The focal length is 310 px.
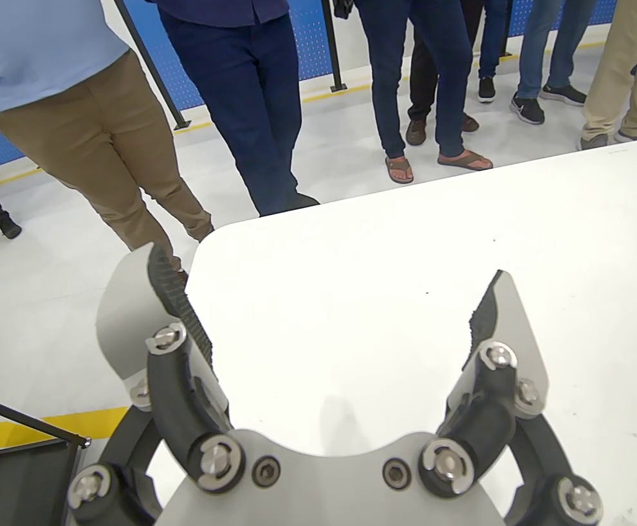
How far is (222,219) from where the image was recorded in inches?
66.63

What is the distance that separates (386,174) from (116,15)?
7.268 ft

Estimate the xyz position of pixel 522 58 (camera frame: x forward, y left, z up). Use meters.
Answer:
(1.655, -1.182, 1.186)

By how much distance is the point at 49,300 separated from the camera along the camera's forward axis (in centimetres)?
155.9

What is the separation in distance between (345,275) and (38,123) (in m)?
0.824

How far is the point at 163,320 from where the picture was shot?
8.6 cm

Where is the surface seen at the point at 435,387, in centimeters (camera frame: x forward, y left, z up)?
(26.3, -10.1, -10.8)

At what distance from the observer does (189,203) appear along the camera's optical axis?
1.135 meters

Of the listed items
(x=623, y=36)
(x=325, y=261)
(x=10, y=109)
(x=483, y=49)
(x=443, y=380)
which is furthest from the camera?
(x=483, y=49)

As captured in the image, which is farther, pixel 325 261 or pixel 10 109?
pixel 10 109

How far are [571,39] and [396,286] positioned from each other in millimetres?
2262

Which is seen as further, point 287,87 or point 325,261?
point 287,87

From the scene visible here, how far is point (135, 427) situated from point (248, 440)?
0.127 ft

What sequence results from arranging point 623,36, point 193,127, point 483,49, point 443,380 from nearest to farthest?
point 443,380 < point 623,36 < point 483,49 < point 193,127

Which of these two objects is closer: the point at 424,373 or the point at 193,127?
the point at 424,373

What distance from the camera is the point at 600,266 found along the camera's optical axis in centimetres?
30.2

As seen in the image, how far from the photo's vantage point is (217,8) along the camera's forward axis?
2.349 ft

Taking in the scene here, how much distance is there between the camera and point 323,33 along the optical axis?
2.272 m

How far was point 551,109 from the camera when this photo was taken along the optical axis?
5.874 feet

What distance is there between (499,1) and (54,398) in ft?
9.849

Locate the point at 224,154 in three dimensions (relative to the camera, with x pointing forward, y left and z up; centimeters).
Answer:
(219.4, 66.8, 77.1)

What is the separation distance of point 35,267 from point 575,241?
243.0 centimetres

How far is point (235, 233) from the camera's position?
0.458 metres
